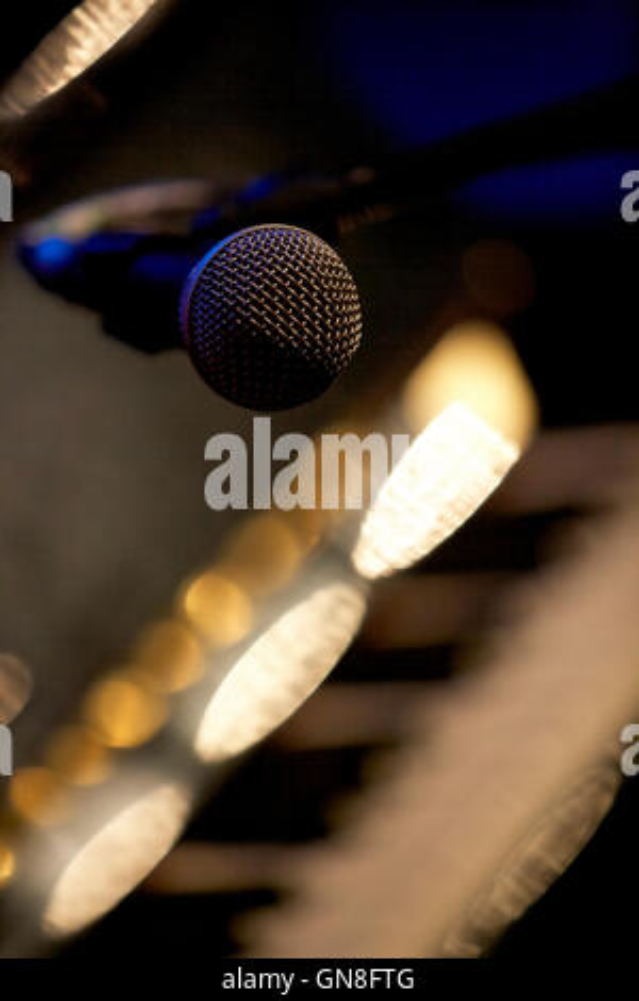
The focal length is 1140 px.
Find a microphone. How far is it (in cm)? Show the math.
Position in the image: (220, 305)
Edge pixels: (20, 254), (356, 339)
Size in the image = sqrt((356 - 20)^2 + (339 - 254)^2) = 347 px
Actual size ≈ 9.5 cm
Depth = focal length * actual size / size in the image = 1140 * 9.5 / 347 = 31.2 cm
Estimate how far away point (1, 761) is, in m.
0.453
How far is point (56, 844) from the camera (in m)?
0.458
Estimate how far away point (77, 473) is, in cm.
45.5
